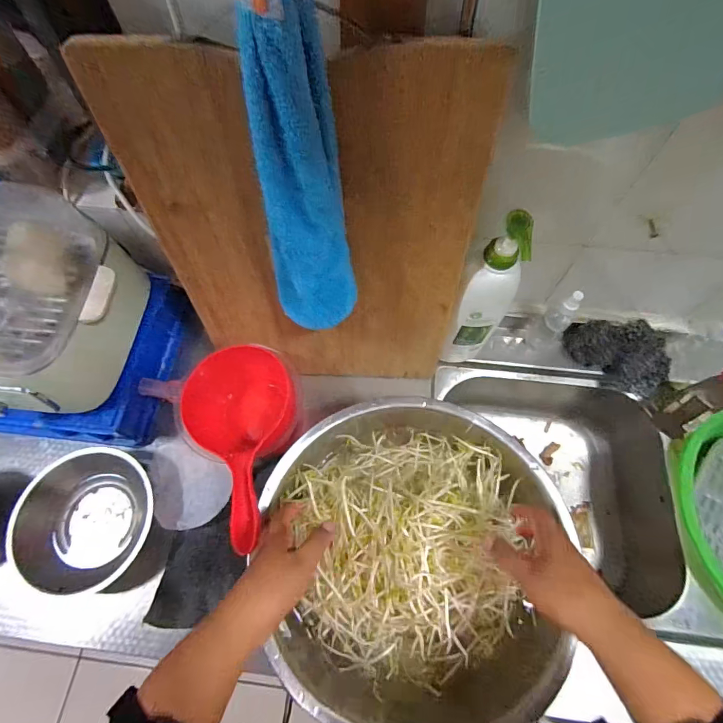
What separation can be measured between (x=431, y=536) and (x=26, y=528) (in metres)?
0.527

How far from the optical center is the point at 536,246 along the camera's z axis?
628 millimetres

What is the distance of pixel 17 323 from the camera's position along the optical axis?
1.440 ft

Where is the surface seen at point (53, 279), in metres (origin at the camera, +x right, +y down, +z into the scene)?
(-0.351, -0.093, 0.458)

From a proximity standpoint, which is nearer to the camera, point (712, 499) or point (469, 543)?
point (469, 543)

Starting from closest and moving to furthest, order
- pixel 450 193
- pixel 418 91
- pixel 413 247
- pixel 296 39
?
pixel 296 39, pixel 418 91, pixel 450 193, pixel 413 247

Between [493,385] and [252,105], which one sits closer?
[252,105]

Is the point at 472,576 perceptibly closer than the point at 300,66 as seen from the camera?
No

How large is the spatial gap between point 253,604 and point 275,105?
0.380 m

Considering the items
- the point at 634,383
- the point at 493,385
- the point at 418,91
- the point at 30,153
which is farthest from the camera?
the point at 493,385

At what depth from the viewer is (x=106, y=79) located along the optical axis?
0.300m

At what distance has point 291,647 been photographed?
0.459 meters

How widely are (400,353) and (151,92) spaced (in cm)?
40.5

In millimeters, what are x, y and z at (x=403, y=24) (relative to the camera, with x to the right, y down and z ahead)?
(31, -245, 292)

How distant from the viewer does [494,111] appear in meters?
0.316

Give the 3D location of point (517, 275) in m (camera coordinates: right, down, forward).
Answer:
(0.186, -0.103, 0.479)

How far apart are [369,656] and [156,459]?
15.41 inches

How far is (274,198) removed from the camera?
0.336 m

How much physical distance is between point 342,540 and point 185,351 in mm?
415

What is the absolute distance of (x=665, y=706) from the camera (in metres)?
0.269

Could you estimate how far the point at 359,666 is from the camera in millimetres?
464

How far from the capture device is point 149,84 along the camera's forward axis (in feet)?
1.001

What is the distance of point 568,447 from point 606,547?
17.8 centimetres
